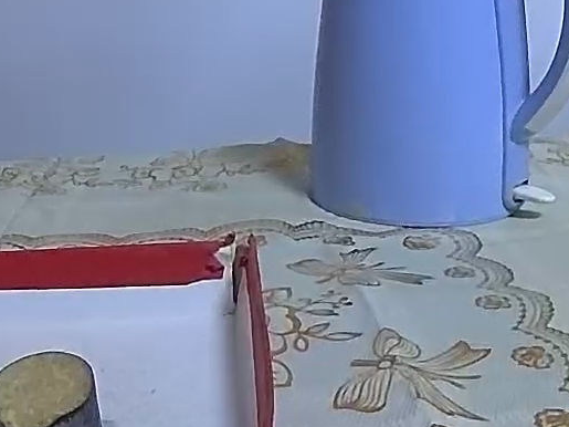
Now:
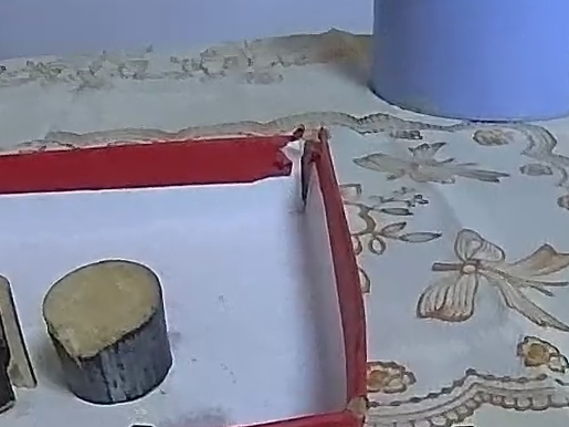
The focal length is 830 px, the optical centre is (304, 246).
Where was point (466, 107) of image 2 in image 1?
[397, 213]
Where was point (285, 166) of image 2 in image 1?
[218, 270]
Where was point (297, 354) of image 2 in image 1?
out of view
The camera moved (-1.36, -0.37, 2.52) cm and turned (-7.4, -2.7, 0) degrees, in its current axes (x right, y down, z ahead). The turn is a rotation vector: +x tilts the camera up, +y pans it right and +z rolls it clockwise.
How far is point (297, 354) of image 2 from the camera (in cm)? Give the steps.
Match in image 1: out of view, so can't triangulate
Depth by eye ≈ 26.1 cm
